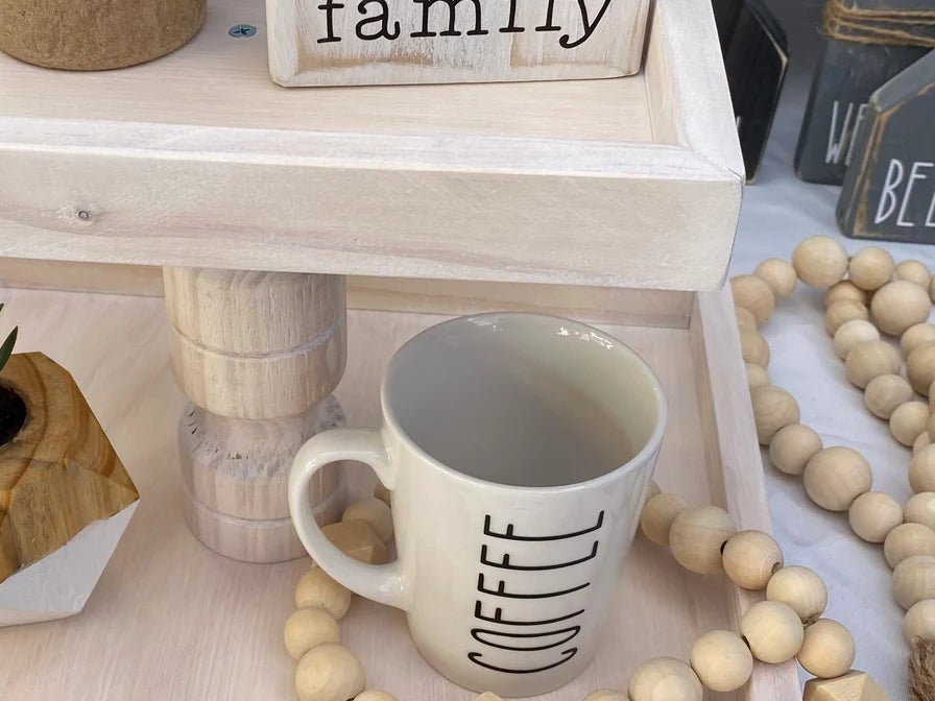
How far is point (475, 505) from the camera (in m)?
0.544
